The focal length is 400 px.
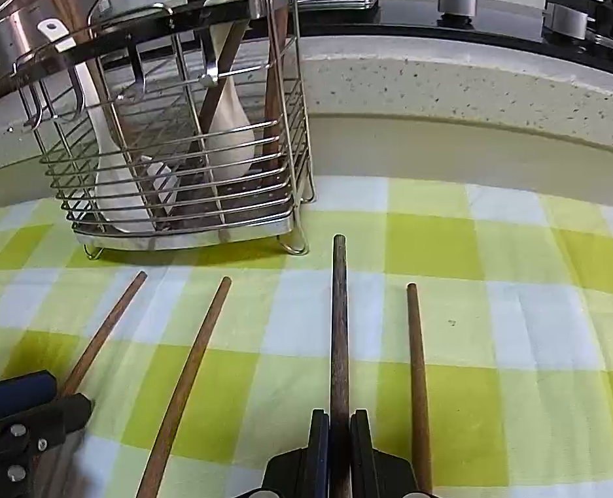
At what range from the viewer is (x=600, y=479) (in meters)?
0.116

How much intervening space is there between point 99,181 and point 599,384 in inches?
11.53

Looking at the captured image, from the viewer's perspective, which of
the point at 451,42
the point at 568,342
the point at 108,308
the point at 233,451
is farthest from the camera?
the point at 451,42

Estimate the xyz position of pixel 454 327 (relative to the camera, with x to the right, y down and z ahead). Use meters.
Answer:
(0.073, 0.037, 0.188)

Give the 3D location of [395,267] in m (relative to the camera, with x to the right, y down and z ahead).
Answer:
(0.050, 0.010, 0.223)

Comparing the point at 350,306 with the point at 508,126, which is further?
the point at 508,126

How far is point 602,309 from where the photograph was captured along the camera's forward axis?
184mm

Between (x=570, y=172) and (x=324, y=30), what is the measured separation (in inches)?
8.31

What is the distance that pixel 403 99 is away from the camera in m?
0.233

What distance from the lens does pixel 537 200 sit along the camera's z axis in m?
0.265

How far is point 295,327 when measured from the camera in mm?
198

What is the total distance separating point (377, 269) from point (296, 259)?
1.86 inches

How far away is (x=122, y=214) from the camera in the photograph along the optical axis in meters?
0.221

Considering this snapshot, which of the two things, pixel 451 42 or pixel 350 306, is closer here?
pixel 350 306

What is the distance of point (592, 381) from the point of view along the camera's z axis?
152 millimetres

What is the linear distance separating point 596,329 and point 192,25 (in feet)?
0.803

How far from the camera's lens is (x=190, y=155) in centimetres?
18.6
